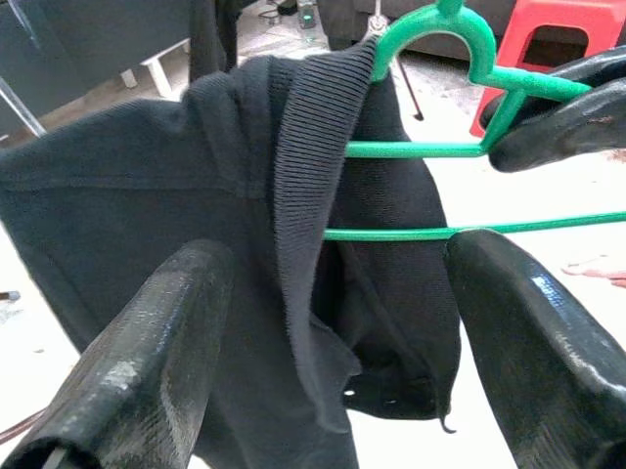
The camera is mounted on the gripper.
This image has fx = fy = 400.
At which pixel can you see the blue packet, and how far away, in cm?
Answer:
I can't answer that: there isn't a blue packet in the photo.
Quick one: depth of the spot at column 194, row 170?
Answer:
Around 13.2 centimetres.
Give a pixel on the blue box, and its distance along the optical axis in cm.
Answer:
I can't spot any blue box.
